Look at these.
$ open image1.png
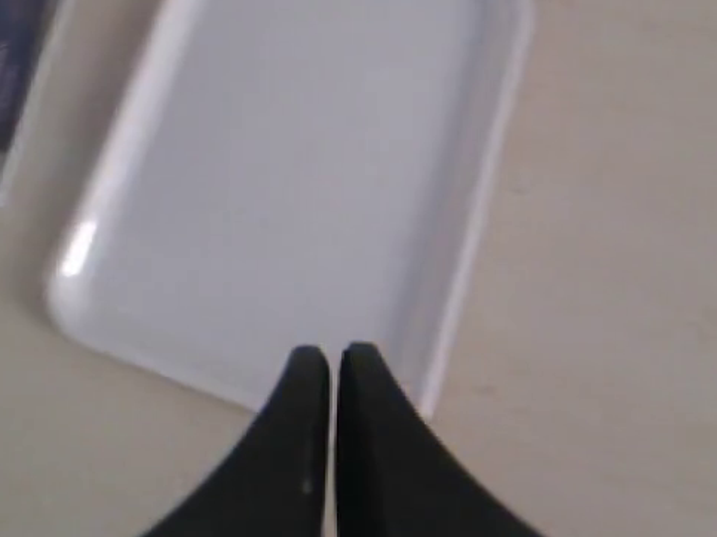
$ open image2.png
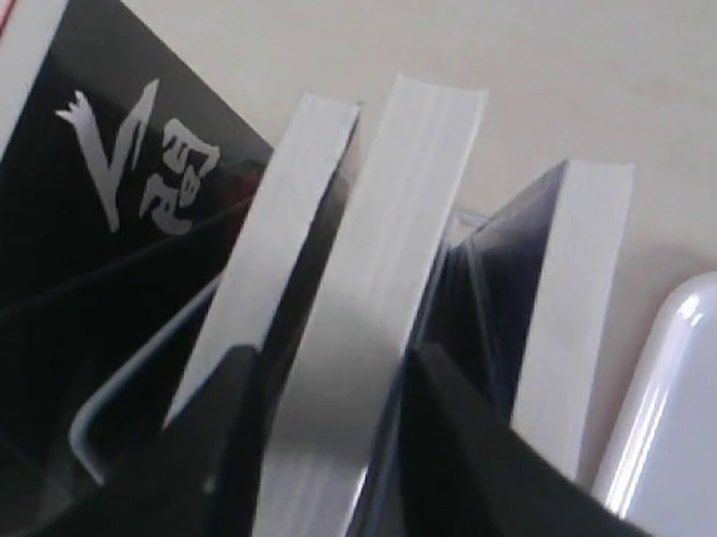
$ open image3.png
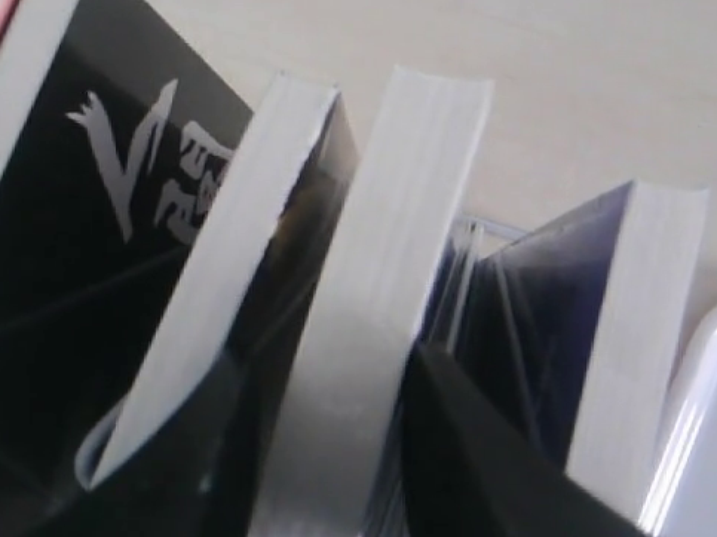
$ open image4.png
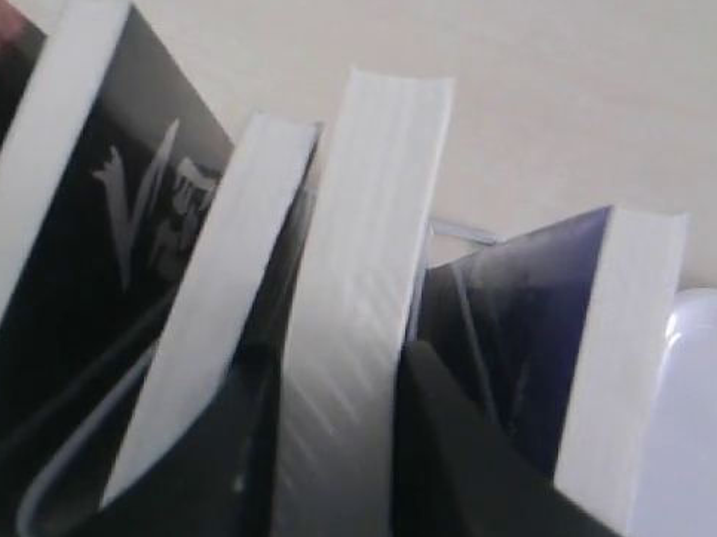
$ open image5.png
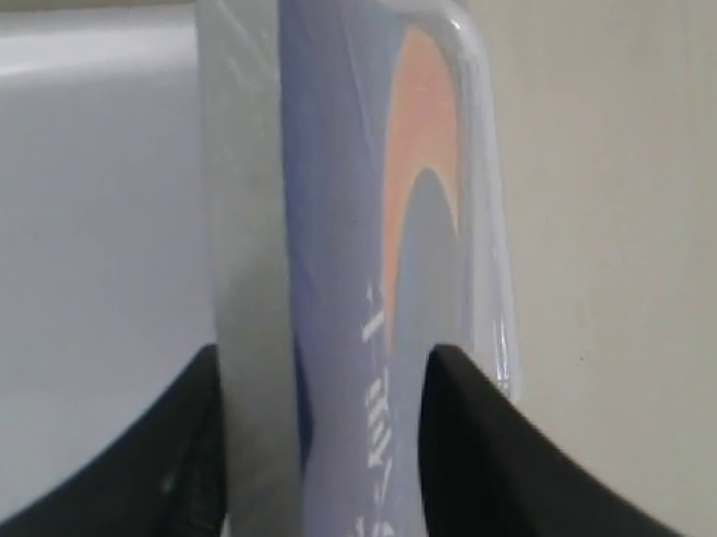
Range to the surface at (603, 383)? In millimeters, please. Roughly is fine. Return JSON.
{"answer_mm": 388}
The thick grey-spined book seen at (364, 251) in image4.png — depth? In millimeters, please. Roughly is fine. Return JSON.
{"answer_mm": 111}
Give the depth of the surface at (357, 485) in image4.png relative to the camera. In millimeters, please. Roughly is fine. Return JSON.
{"answer_mm": 103}
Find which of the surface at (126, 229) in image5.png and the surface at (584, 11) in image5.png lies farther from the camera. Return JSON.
{"answer": "surface at (584, 11) in image5.png"}
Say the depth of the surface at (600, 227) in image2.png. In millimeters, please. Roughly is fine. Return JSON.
{"answer_mm": 129}
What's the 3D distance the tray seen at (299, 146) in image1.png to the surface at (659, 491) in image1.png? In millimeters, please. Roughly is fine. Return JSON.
{"answer_mm": 232}
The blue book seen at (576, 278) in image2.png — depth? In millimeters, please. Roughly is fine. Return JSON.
{"answer_mm": 128}
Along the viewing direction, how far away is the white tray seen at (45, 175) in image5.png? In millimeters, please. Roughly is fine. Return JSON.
{"answer_mm": 206}
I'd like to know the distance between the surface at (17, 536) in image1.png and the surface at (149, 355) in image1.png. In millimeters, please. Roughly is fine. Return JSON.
{"answer_mm": 98}
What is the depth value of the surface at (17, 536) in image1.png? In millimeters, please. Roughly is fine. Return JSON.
{"answer_mm": 348}
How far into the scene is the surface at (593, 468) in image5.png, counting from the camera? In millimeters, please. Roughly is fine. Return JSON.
{"answer_mm": 389}
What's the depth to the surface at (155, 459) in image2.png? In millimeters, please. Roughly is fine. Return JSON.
{"answer_mm": 83}
